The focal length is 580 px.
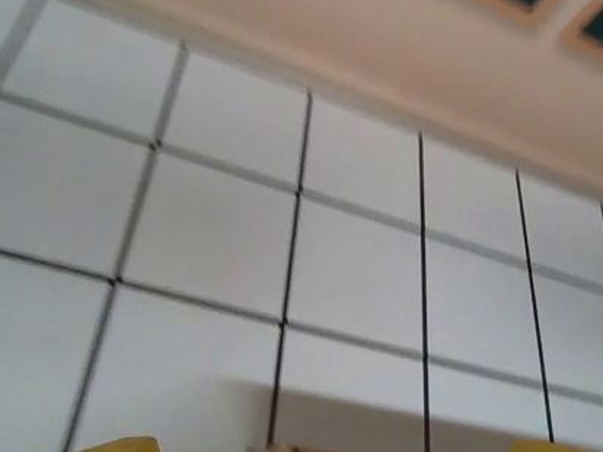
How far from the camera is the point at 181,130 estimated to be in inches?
15.38

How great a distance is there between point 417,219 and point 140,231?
0.203 metres

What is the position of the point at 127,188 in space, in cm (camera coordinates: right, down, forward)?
(-10.5, -2.2, 35.3)

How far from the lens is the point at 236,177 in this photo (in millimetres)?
389

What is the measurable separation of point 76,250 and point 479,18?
32.9cm

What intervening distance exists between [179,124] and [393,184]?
16.3 cm

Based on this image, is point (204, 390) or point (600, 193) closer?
point (204, 390)

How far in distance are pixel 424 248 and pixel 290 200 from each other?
10.6 cm

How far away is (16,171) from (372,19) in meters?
0.272

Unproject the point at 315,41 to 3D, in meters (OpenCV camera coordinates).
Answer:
(0.011, -0.144, 0.461)

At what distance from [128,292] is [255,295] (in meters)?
0.074

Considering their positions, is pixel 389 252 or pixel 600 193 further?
pixel 600 193

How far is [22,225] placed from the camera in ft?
1.041

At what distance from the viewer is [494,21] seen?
1.426ft

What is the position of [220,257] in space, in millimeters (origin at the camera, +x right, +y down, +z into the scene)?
(-49, 19, 353)

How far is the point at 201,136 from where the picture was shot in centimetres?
39.5

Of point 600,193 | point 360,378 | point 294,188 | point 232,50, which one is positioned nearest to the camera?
point 360,378

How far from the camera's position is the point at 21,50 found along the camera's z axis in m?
0.376

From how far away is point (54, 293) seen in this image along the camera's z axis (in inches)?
12.02

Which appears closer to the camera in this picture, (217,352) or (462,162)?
(217,352)

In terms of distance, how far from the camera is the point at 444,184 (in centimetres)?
46.3

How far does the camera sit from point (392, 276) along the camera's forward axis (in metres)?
0.396

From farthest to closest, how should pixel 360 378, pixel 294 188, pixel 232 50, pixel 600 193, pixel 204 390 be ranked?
pixel 600 193 > pixel 232 50 > pixel 294 188 > pixel 360 378 > pixel 204 390
